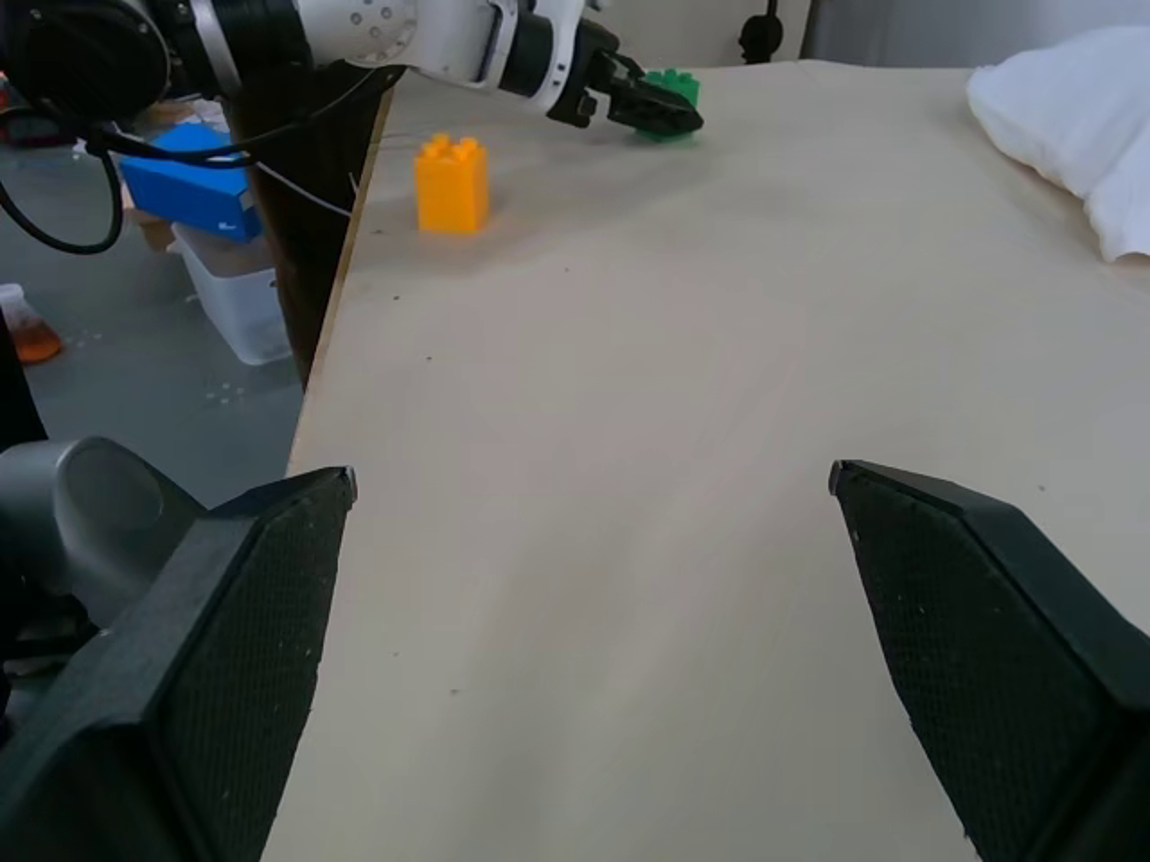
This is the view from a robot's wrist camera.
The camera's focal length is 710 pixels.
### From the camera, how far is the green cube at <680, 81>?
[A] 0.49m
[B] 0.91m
[A]

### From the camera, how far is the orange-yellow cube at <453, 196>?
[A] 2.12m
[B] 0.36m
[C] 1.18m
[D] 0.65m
[B]

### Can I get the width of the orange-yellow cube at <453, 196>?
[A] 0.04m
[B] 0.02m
[A]

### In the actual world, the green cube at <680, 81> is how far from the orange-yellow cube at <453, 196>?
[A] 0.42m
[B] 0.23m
[B]

